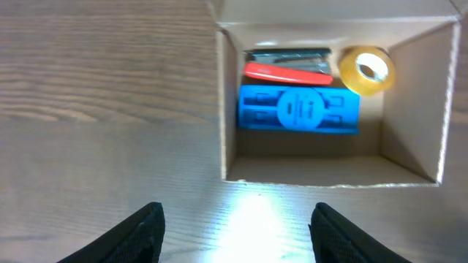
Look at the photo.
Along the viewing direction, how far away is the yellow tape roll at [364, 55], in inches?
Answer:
Roughly 10.2 inches
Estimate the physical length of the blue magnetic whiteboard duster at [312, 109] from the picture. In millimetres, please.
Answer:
Roughly 142 millimetres
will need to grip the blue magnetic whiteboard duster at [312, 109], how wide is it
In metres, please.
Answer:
Roughly 0.050 metres
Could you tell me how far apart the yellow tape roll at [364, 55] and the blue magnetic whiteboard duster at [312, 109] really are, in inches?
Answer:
Roughly 3.1 inches
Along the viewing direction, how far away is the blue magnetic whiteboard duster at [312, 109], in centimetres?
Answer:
Roughly 27.3 centimetres
